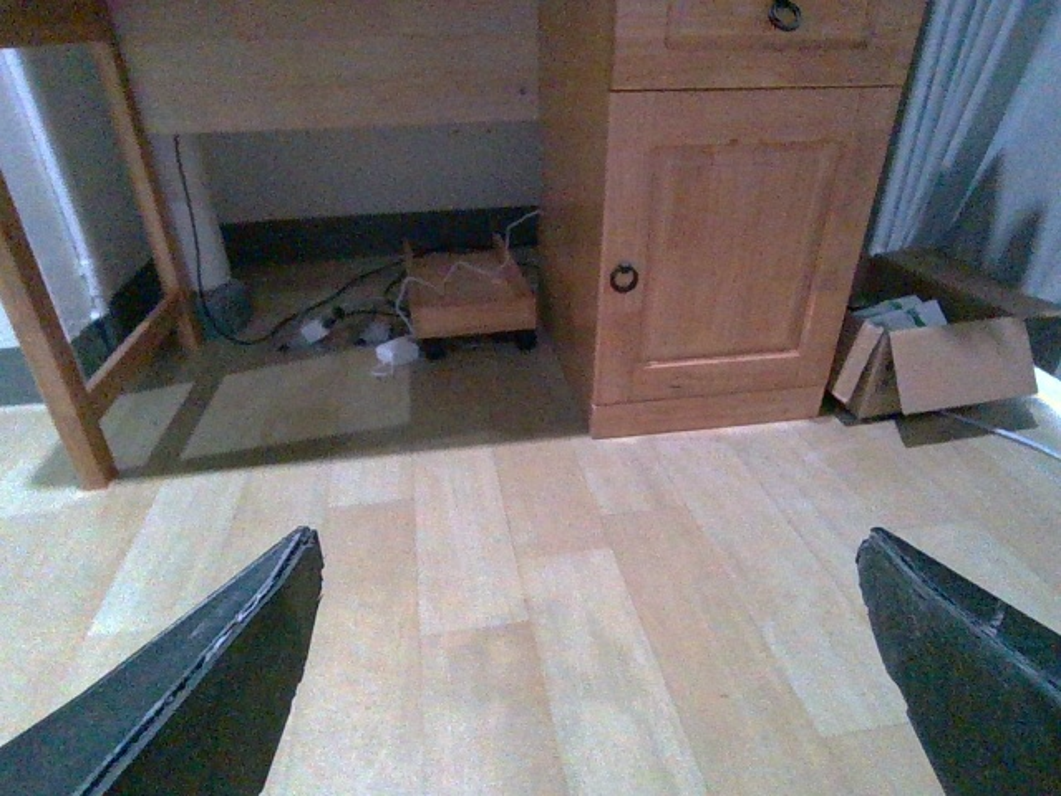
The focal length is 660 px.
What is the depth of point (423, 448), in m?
1.090
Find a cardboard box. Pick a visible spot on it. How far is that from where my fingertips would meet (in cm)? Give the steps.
Where the fingertips would meet: pixel (582, 554), depth ~ 10.0 cm
Cardboard box: pixel (892, 380), depth ~ 106.1 cm
Forward = object depth - fingertip depth = 106.1 - 10.0 = 96.1 cm
Right of the fingertips ~ 57.8 cm
Down from the fingertips ~ -6.3 cm
Distance = sqrt(forward**2 + right**2 + down**2) = sqrt(96.1**2 + 57.8**2 + (-6.3)**2) = 112.3 cm
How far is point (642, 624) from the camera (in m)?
0.776
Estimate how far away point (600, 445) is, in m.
1.086
